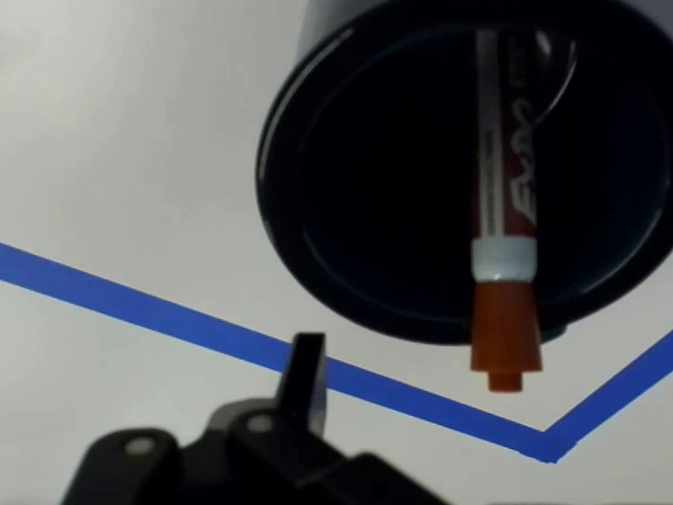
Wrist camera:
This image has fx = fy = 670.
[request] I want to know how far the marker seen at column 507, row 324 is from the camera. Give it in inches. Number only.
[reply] 6.6
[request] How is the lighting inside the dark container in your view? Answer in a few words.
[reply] Very dim and shadowed
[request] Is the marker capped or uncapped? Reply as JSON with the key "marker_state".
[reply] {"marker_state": "capped"}
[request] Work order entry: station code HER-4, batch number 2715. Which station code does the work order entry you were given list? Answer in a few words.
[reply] HER-4
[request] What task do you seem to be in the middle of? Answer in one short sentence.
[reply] You seem to be putting a marker into a dark cup or taking it out.
